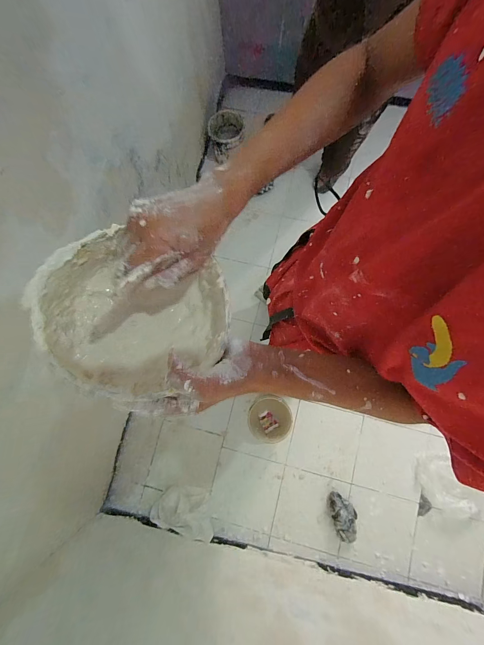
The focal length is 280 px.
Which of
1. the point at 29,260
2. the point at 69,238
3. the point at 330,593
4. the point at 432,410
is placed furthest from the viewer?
the point at 330,593

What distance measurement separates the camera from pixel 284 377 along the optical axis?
283 mm

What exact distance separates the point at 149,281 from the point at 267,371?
0.480 ft

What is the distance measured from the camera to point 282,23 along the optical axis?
1.443 meters

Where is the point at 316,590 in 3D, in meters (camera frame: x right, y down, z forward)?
(0.280, 1.004, 1.043)

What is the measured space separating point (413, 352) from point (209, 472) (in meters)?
1.356

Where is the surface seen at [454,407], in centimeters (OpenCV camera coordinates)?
(16.2, 6.5, 21.2)

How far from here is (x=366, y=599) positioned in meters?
1.032

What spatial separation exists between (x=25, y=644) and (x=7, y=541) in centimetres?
42.3

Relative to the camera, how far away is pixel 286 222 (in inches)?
56.54

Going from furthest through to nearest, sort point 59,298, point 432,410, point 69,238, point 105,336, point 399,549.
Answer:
point 399,549, point 69,238, point 105,336, point 59,298, point 432,410

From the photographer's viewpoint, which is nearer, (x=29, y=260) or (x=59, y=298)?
(x=59, y=298)

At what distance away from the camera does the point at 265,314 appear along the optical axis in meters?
1.455

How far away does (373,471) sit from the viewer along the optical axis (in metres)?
1.287

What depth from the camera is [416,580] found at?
1.205 m

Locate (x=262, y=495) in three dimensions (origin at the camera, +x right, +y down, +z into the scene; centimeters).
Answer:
(9.5, 80.0, 128.3)

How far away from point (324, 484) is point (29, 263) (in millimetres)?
1391

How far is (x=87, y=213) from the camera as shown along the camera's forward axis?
2.423 ft

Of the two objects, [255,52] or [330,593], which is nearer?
[330,593]

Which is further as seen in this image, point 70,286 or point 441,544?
point 441,544

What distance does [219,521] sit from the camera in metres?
1.247

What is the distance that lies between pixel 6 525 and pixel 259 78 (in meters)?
2.491

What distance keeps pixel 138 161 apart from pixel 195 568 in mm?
1537
